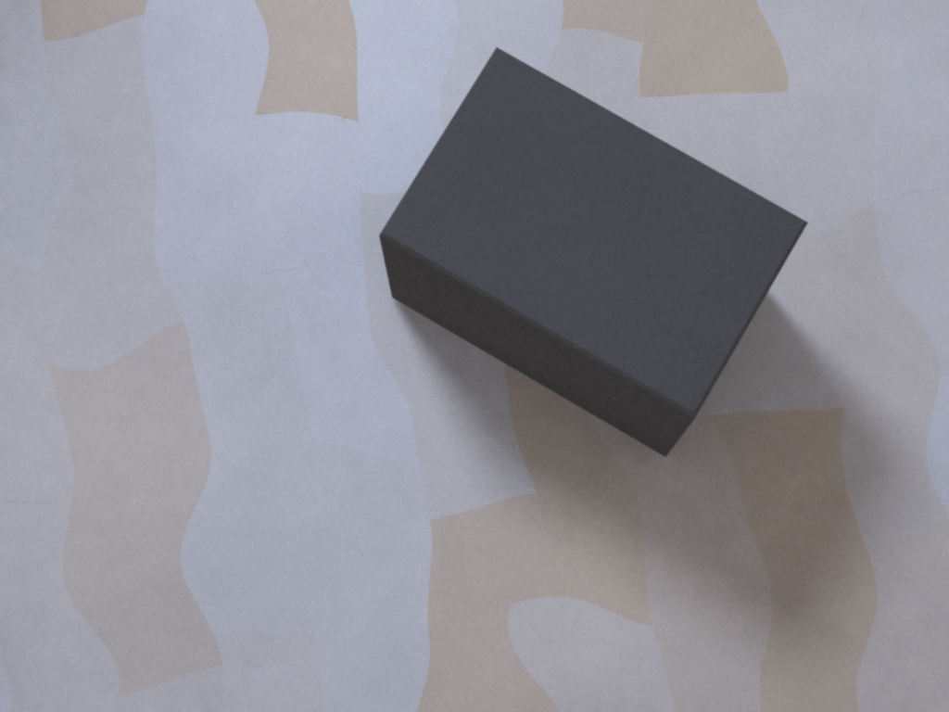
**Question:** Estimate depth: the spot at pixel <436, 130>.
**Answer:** 43.4 cm

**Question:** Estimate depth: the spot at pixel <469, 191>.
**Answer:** 37.0 cm

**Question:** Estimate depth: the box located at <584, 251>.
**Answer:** 36.8 cm

